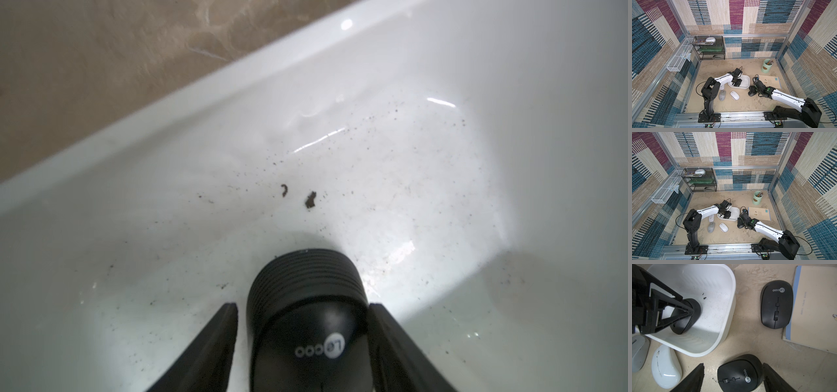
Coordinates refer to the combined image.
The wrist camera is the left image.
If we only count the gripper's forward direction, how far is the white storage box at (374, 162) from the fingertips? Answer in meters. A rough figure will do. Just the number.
0.04

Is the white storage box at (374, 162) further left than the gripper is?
no

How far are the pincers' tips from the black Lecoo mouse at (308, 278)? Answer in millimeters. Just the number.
18

